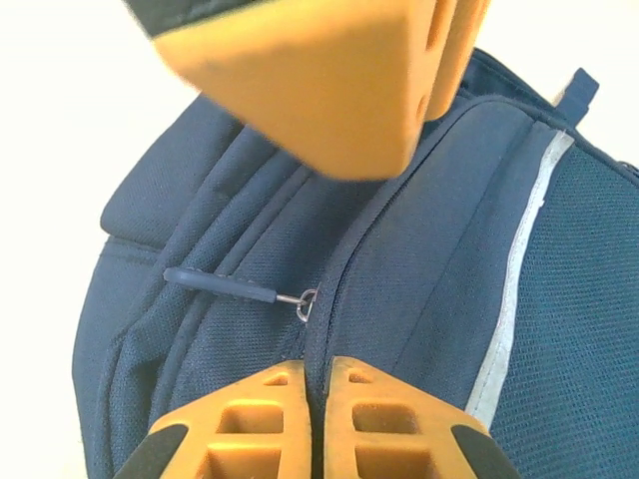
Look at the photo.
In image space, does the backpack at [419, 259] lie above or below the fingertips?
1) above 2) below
1)
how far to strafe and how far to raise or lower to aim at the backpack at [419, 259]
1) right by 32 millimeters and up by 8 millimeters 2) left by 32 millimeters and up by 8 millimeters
1)
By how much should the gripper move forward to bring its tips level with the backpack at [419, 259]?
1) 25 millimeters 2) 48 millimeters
2)
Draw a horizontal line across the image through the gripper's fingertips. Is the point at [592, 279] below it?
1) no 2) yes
1)
